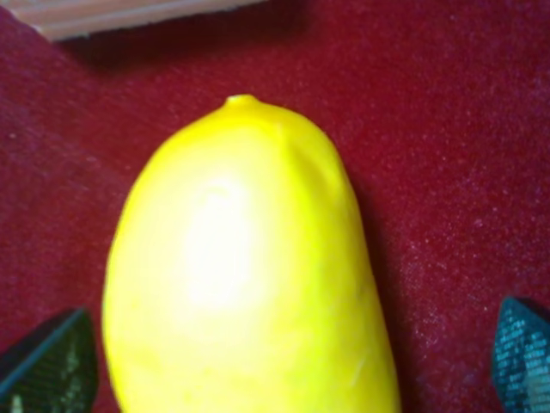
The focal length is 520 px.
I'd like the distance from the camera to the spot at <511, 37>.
I'd estimate 14.6cm.

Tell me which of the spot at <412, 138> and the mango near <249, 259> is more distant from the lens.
My answer is the spot at <412, 138>.

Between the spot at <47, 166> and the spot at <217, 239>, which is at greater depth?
The spot at <47, 166> is the farther one.

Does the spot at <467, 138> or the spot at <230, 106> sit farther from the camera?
The more distant is the spot at <467, 138>.

